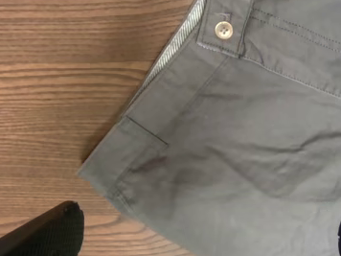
### Looking at the image, how far left or right of the fingertips is the waistband located at (157, 118)?
(A) right: 5 cm
(B) left: 5 cm
(B)

### Tell me how much farther the gripper must advance to line up with the waistband located at (157, 118).
(A) 19 cm
(B) 32 cm
(A)

